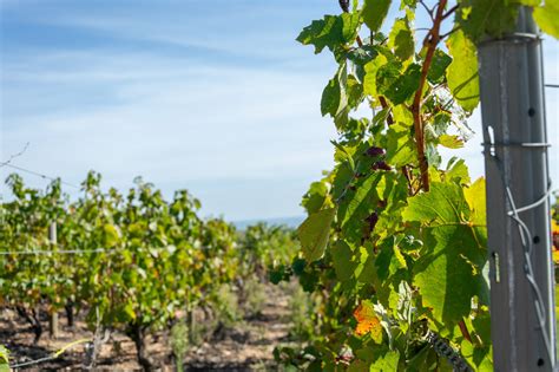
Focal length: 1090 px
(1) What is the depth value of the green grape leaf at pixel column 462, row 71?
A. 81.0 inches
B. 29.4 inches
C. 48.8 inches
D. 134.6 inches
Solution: C.
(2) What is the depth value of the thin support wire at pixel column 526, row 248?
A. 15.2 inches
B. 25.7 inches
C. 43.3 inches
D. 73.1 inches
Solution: C.
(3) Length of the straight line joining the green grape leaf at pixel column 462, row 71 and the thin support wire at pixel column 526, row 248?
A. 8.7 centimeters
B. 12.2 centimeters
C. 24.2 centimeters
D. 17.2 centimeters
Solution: C.
